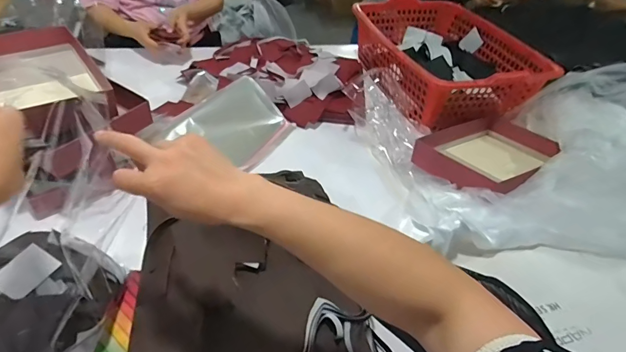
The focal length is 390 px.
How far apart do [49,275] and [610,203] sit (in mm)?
986

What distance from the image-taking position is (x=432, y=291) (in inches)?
13.47

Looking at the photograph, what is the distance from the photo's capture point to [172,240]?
24.86 inches

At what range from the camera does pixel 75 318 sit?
0.503m

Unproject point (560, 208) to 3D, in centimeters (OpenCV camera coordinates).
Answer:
(47.7, 6.4, 77.4)

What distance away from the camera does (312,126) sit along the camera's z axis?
101.5 centimetres

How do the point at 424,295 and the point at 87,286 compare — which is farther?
the point at 87,286

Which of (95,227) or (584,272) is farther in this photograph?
(584,272)

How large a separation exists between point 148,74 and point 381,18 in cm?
77.6

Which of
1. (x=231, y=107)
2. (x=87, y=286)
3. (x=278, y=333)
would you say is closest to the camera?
(x=87, y=286)

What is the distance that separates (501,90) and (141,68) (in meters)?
1.073

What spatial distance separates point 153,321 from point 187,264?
101 mm

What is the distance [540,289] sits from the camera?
698 mm

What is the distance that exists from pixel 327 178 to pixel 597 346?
60.3 centimetres

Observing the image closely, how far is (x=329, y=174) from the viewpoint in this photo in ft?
3.212

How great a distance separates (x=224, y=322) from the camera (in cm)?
56.2

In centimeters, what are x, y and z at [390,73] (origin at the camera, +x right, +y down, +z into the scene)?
(21.6, -28.7, 109.4)

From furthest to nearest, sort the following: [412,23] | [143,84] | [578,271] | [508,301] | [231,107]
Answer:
[412,23] > [143,84] > [231,107] > [578,271] > [508,301]

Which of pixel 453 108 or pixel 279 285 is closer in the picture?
pixel 279 285

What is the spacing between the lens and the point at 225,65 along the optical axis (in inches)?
44.68

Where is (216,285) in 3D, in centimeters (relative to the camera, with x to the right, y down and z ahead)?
(-15.0, 17.0, 59.3)

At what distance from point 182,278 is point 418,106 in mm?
737

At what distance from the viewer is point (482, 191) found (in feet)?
2.561
